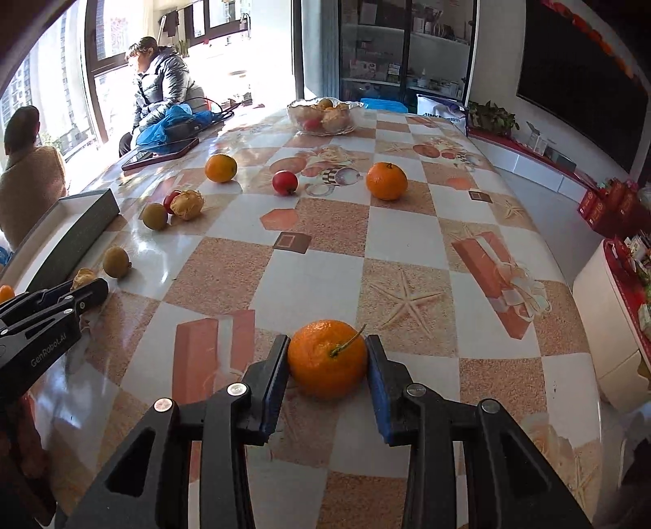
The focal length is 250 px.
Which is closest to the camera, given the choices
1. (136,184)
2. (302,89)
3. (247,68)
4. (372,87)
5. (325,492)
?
(325,492)

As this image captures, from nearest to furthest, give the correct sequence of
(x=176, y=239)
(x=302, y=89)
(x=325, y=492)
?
(x=325, y=492) < (x=176, y=239) < (x=302, y=89)

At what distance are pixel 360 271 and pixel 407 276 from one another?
0.031m

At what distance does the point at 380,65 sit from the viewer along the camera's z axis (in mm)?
1240

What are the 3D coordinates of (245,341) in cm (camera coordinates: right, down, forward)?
(-4.5, 3.5, 13.0)

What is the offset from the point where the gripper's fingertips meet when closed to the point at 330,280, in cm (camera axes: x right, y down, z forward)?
(0.1, -3.5, 2.9)

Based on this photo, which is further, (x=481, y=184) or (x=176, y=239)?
(x=481, y=184)

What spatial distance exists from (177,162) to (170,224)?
7.40 inches

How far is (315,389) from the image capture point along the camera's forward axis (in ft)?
0.329

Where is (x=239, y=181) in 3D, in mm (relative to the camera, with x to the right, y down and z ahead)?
(-95, -105, 245)

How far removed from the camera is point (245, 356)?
12.4 centimetres

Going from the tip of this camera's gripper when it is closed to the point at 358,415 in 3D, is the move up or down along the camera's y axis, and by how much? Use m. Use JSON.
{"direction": "down", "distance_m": 0.028}

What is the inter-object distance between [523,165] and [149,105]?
8.556 feet

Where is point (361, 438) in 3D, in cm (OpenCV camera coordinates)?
(1.5, 7.3, 9.8)

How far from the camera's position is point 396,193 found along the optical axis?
0.206 meters

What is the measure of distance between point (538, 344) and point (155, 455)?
20.1 cm

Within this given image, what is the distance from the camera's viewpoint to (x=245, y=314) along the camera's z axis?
141mm

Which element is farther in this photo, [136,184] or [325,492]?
[136,184]

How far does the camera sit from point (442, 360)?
0.122 meters

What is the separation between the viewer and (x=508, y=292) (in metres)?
0.148

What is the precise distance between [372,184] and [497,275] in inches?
5.06

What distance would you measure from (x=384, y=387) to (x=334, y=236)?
12.6cm

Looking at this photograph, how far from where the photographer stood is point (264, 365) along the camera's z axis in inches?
3.64

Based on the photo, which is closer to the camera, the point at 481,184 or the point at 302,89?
the point at 481,184

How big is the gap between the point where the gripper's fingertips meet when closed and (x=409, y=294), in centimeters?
6.0

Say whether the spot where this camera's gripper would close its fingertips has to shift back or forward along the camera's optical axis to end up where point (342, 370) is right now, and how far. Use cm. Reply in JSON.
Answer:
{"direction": "back", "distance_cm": 3.2}

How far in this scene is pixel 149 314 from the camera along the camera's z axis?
137 millimetres
